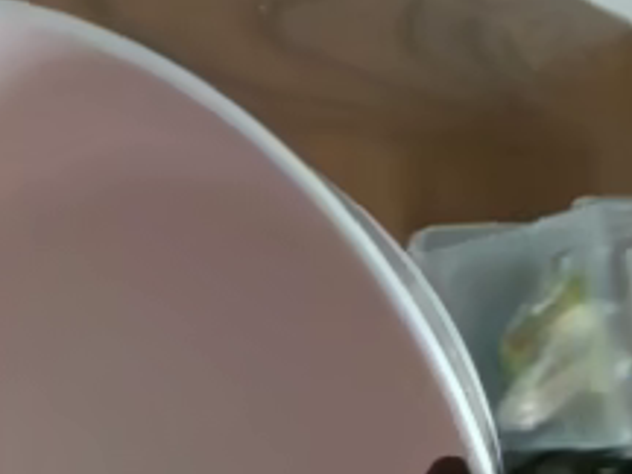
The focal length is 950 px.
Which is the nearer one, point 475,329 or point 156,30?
point 156,30

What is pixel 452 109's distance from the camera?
1.980 feet

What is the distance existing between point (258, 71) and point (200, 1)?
0.042 m

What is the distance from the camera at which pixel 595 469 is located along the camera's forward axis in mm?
654

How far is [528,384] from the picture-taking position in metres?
0.530

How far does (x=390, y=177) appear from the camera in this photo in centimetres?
52.6

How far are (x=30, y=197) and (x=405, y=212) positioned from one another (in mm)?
407

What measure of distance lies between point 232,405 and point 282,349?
10 mm

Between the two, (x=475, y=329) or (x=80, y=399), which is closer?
(x=80, y=399)

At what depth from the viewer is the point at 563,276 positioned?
0.596 m

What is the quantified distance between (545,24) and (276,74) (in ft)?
1.282

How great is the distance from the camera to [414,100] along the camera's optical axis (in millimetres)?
565

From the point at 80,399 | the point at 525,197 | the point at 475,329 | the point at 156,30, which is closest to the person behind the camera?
the point at 80,399

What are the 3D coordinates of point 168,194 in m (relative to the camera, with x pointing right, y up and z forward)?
(-0.018, 0.006, 0.128)

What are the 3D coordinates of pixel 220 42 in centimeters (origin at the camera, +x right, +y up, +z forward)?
(-4.0, 8.7, 43.4)

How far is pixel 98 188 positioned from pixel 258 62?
330 mm

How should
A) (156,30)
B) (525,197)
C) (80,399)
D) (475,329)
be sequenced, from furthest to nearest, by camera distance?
(525,197) → (475,329) → (156,30) → (80,399)

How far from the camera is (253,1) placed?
0.458 meters

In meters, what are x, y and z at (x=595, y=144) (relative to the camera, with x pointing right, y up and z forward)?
(0.248, 0.082, 0.816)

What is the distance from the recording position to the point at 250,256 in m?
0.127

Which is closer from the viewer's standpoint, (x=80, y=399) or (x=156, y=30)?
(x=80, y=399)

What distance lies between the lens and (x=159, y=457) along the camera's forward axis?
0.446 ft

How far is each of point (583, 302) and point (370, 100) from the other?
232 millimetres
